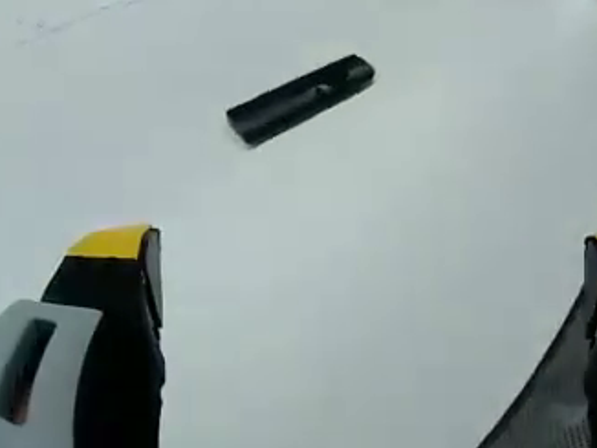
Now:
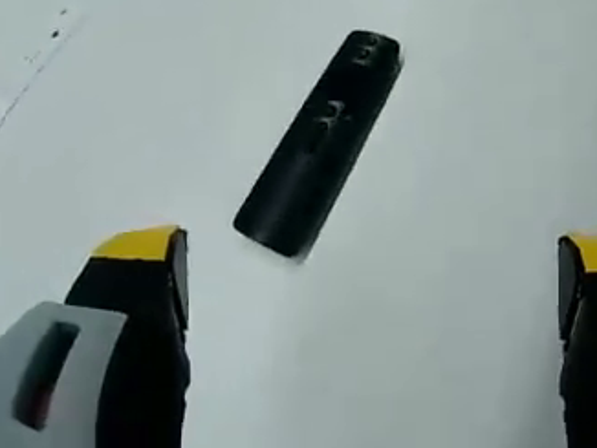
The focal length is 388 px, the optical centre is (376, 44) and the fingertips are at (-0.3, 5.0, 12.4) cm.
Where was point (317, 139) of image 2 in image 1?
[306, 91]
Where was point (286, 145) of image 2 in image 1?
[287, 87]
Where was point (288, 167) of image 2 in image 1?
[286, 96]
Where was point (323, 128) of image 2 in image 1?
[311, 88]
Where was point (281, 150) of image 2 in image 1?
[279, 90]
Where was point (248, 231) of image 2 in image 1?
[233, 120]
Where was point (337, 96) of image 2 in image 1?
[326, 82]
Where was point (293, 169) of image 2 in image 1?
[289, 99]
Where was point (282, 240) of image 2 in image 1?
[253, 134]
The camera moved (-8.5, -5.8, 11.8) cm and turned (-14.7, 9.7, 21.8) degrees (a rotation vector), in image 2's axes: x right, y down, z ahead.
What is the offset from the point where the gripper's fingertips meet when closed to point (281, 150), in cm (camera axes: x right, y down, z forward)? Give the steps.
Match in image 1: (279, 90)
Lens distortion: small
With the camera's turn undone = (279, 90) rotated by (14.7, -9.7, -21.8) degrees = (215, 39)
Shift in y = 39 - 150 = -111 px
Pixels from centre = 39 - 44 = -5 px
Depth = (focal length · move down - pixels from centre · move ahead) / shift = (388 · (-5.8) - (-5) · 11.8) / (-111) = (-2250.4 - (-59)) / (-111) = -2191.4 / (-111) = 19.7 cm
Right of the camera ≈ -5.1 cm
Down from the camera ≈ 5.7 cm
Offset = (right, down, depth) - fingertips = (-5.1, 5.7, 19.7) - (-0.3, 5.0, 12.4) = (-4.8, 0.7, 7.3) cm
Would closing now pinch that exact spot? no
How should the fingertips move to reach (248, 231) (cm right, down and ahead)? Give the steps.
Match in image 1: (233, 120)
Lens distortion: too large to triangulate
Estimated depth ≈ 17.2 cm
Right of the camera ≈ -6.5 cm
Down from the camera ≈ 9.5 cm
Offset = (right, down, depth) - fingertips = (-6.5, 9.5, 17.2) - (-0.3, 5.0, 12.4) = (-6.2, 4.5, 4.8) cm
Would closing now pinch that exact spot? no
